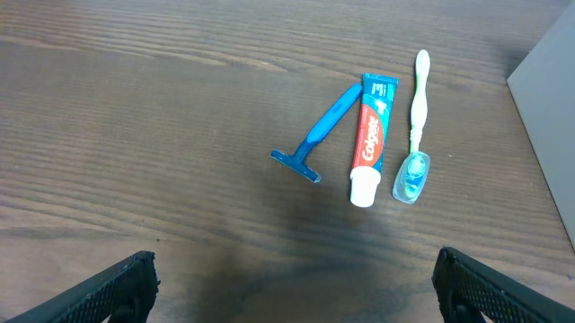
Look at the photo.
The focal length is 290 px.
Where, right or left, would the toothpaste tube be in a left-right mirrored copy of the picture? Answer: left
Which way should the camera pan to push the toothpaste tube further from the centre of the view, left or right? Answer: left
